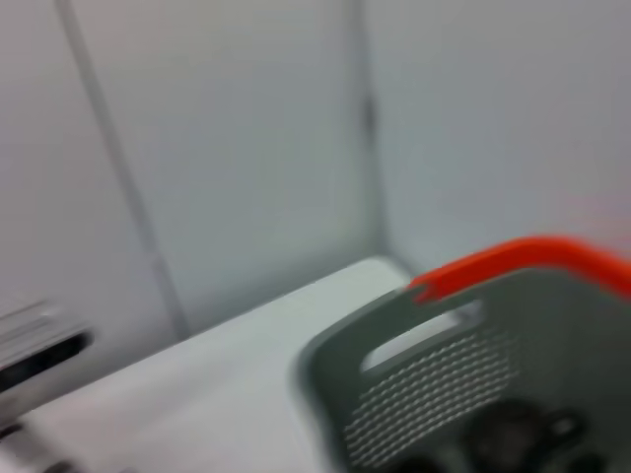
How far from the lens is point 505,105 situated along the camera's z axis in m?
0.545

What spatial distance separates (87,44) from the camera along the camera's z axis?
598 millimetres

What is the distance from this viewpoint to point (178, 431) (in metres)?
0.636

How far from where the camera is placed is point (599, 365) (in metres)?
0.522

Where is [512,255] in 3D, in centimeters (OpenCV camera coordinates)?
(15.7, 1.4, 49.4)

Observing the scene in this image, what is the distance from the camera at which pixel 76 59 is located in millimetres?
599

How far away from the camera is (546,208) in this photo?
0.545 m

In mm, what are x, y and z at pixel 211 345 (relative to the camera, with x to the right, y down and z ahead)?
(-136, 132, 740)

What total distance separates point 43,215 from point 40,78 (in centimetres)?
14.5

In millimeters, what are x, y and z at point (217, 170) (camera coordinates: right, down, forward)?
(-125, -82, 719)

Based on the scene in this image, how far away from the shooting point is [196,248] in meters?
0.750

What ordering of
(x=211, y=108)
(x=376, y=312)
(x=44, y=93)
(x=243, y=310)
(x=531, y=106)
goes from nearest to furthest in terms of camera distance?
(x=376, y=312) → (x=531, y=106) → (x=44, y=93) → (x=211, y=108) → (x=243, y=310)

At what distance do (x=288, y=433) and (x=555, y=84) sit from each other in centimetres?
40.8

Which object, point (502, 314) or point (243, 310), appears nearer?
point (502, 314)

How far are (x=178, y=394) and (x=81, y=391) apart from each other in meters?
0.129

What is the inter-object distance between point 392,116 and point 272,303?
286mm

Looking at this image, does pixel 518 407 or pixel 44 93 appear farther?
pixel 44 93

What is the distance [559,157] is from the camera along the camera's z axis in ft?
1.661

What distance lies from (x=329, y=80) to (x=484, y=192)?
0.242 metres

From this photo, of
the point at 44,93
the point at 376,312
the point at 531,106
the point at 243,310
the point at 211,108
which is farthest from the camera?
the point at 243,310

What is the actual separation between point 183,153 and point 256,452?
33.8 cm

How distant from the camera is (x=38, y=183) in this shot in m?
0.631
